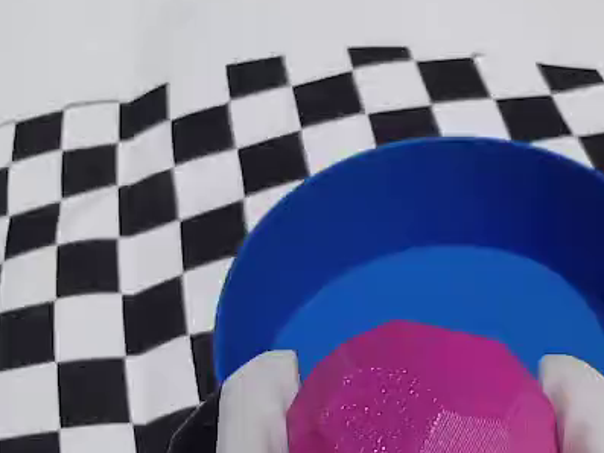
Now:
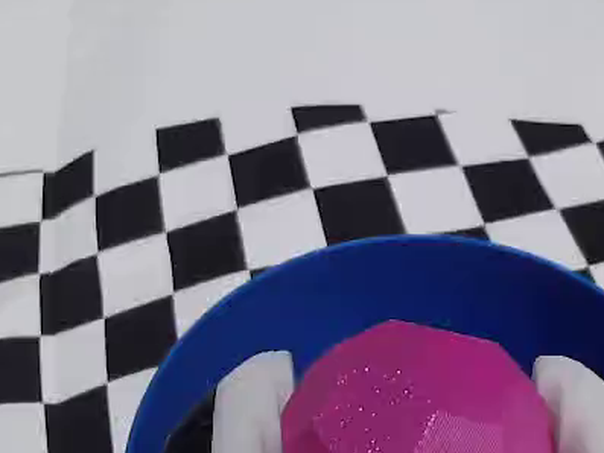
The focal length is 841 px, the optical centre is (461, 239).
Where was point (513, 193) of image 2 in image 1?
[538, 122]
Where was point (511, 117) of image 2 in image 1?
[538, 62]
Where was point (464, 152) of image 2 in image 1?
[497, 88]
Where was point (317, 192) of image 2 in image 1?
[371, 116]
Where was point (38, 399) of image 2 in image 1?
[116, 290]
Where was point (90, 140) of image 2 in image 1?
[163, 74]
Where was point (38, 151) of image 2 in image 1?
[113, 84]
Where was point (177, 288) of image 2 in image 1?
[247, 193]
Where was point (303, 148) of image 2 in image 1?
[358, 81]
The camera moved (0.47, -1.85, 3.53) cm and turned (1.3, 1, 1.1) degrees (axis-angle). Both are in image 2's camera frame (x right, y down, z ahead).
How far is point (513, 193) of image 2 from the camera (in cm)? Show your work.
Same point in image 1: (538, 122)
Lens distortion: small
With the camera's turn undone = (538, 122) rotated by (-1.3, -1, -1.1) degrees = (521, 140)
Disparity in y = 140 - 193 = -53 px
Pixels from centre = 140 - 239 = -99 px
Depth = (focal length * move down - pixels from centre * move ahead) / disparity = (841 * (-1.85) - (-99) * 3.53) / (-53) = (-1555.85 - (-349.47)) / (-53) = -1206.38 / (-53) = 22.8 cm
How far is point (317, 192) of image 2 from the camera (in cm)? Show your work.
Same point in image 1: (371, 116)
Lens distortion: small
With the camera's turn undone = (371, 116) rotated by (-1.3, -1, -1.1) degrees = (354, 137)
Disparity in y = 137 - 192 = -55 px
Pixels from centre = 137 - 239 = -102 px
Depth = (focal length * move down - pixels from centre * move ahead) / disparity = (841 * (-1.85) - (-102) * 3.53) / (-55) = (-1555.85 - (-360.06)) / (-55) = -1195.79 / (-55) = 21.7 cm
